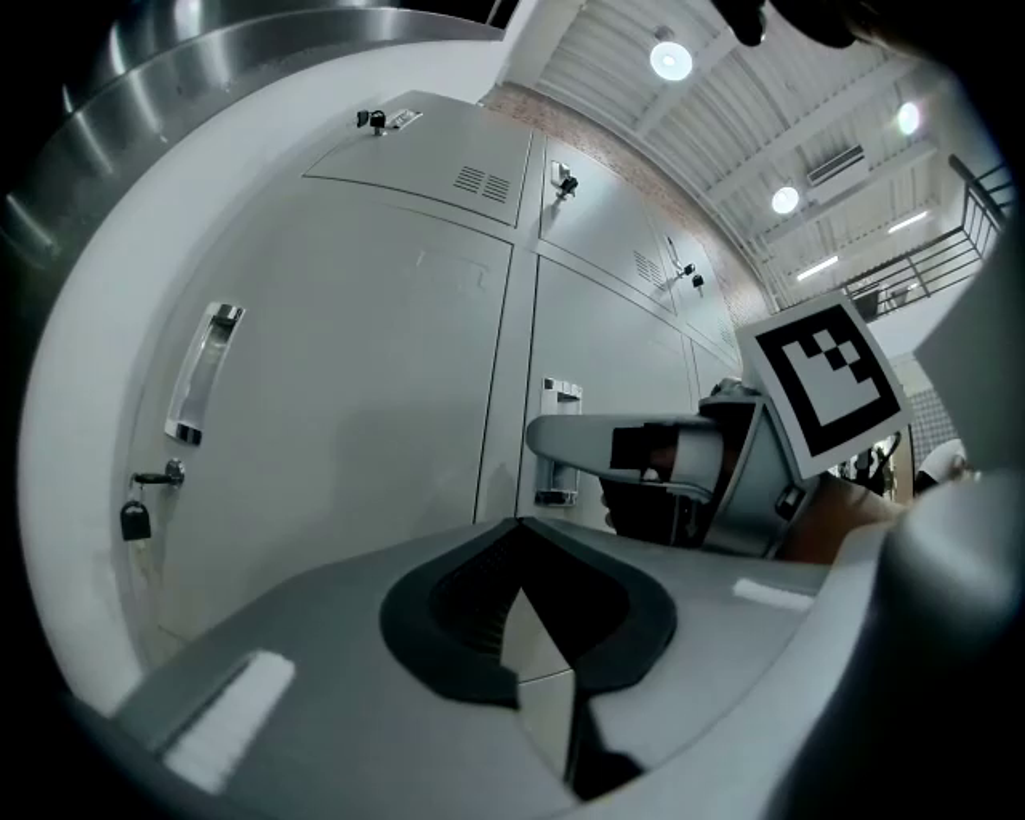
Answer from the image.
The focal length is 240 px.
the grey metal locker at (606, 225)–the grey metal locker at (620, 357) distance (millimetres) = 252
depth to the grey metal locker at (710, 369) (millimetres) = 353
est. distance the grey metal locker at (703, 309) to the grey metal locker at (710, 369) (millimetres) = 156
